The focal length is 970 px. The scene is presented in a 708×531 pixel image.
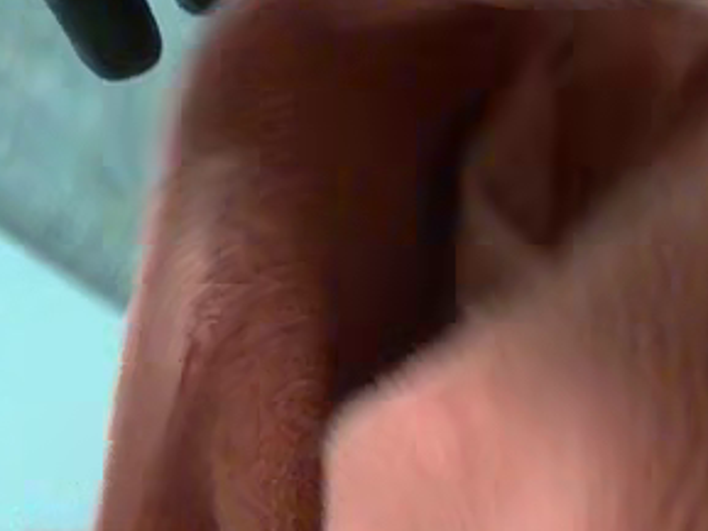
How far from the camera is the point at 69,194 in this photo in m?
0.524

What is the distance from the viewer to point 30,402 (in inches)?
17.85

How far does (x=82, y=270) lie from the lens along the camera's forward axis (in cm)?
53.2

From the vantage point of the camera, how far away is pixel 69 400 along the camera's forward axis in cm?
46.3
